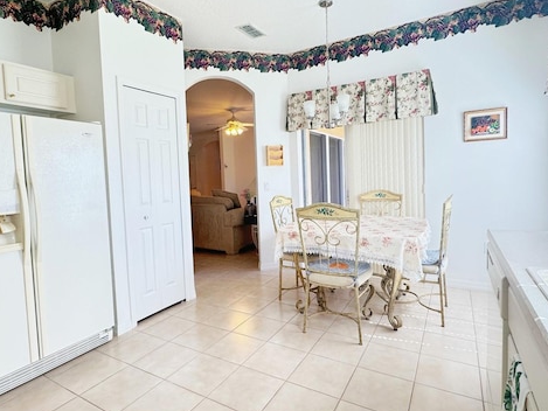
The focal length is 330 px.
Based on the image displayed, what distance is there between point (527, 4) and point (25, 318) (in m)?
4.73

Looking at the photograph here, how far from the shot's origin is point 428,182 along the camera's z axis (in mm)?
3572

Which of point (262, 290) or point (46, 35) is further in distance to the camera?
point (262, 290)

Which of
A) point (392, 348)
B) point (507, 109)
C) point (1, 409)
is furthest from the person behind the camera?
point (507, 109)

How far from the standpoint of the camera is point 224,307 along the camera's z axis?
3.17 m

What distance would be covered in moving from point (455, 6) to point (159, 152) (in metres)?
3.13

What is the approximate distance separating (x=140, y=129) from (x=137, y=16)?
954 mm

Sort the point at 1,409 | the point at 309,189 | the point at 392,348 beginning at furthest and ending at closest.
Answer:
the point at 309,189
the point at 392,348
the point at 1,409

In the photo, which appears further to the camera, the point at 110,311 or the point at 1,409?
the point at 110,311

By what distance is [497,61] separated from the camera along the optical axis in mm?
3198

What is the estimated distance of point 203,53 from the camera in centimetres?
399

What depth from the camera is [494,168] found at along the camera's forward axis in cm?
328

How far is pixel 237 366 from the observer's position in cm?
219

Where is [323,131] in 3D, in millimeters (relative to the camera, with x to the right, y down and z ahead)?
(734, -1124, 4941)

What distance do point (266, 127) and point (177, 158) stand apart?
5.19 feet

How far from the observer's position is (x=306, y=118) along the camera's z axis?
4242mm

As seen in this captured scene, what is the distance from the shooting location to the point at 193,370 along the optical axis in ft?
7.05

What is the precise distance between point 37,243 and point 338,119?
2.94m

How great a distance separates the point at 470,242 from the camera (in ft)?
11.2

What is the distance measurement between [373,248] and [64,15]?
316cm

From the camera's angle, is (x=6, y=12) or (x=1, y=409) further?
(x=6, y=12)

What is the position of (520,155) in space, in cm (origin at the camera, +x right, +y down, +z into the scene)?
(234, -47, 316)

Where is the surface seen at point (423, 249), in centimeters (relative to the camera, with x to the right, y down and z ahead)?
(123, 36, 273)
